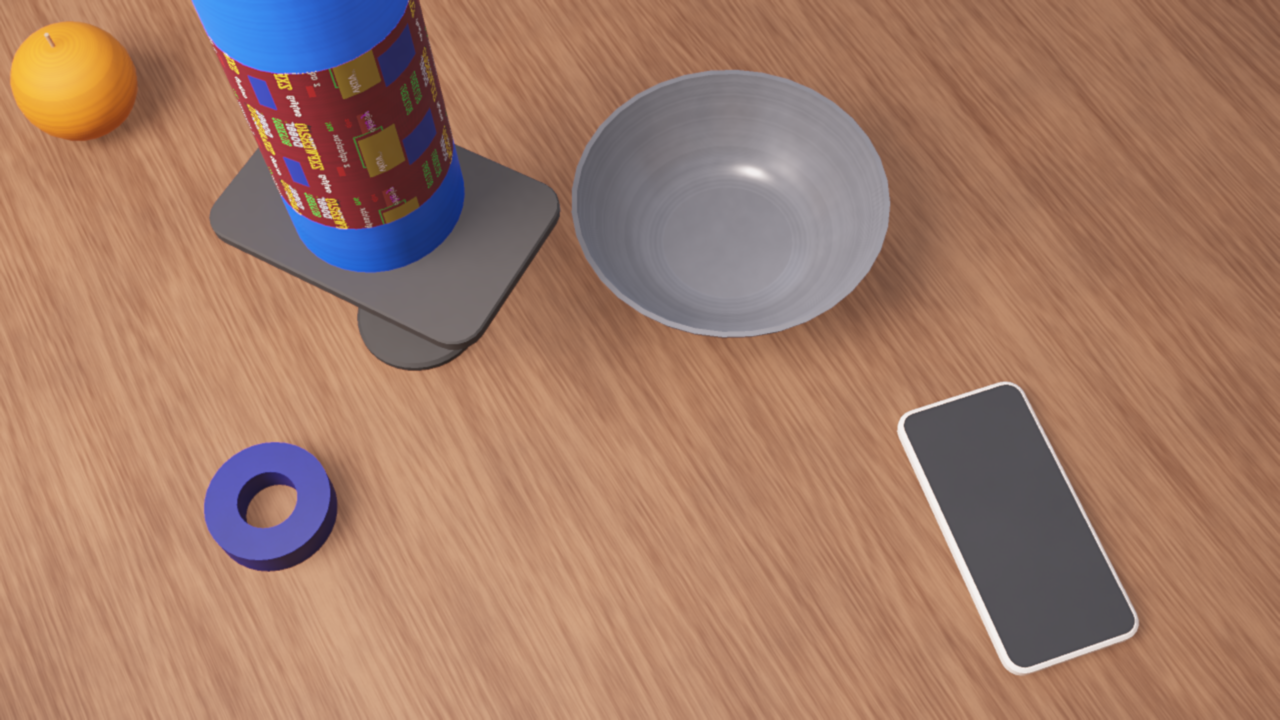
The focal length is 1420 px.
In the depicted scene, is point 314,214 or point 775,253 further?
point 775,253

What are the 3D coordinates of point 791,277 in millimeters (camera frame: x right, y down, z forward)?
(87, -48, 820)

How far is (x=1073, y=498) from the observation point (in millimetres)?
750

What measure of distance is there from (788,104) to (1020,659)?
1.113 feet

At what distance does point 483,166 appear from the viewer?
730 mm

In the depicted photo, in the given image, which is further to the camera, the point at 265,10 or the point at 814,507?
the point at 814,507

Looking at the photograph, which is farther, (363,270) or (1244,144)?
(1244,144)

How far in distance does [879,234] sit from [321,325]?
321 millimetres

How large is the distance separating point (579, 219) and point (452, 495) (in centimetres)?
16.7

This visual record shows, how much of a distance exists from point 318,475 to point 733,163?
305mm

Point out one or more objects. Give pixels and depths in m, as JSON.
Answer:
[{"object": "bowl", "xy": [730, 203], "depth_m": 0.845}]

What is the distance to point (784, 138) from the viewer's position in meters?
0.842

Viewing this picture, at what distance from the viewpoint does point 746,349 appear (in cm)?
80.5

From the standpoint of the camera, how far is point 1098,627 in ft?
2.357

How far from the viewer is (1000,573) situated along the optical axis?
0.733 meters

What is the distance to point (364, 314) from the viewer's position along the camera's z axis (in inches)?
32.04

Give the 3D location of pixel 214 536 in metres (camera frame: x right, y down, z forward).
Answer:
(-0.222, 0.092, 0.743)

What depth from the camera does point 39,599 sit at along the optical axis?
75.0 cm
